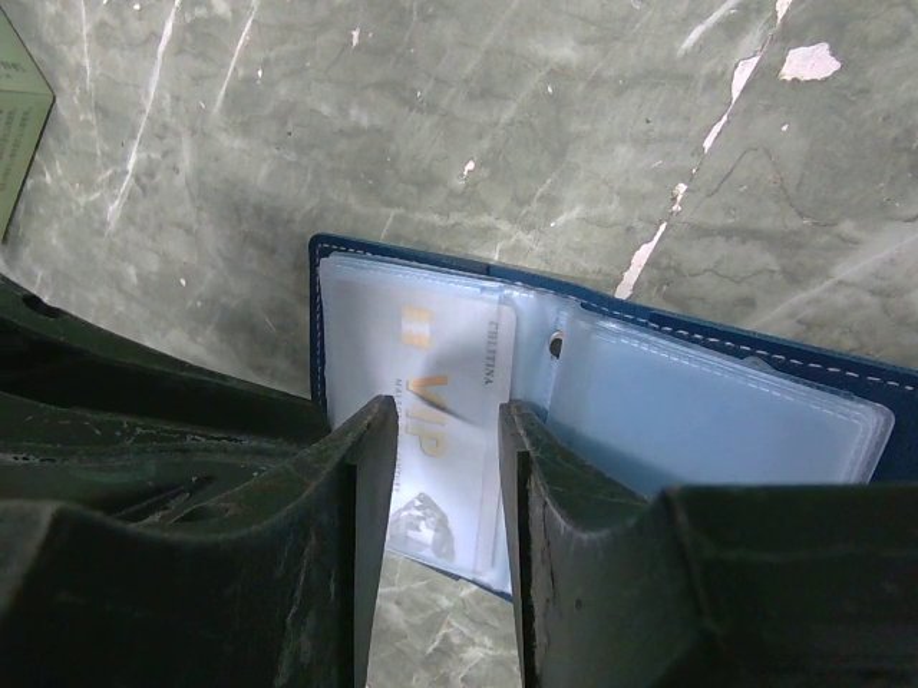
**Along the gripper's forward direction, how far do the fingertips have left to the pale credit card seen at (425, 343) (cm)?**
1.4 cm.

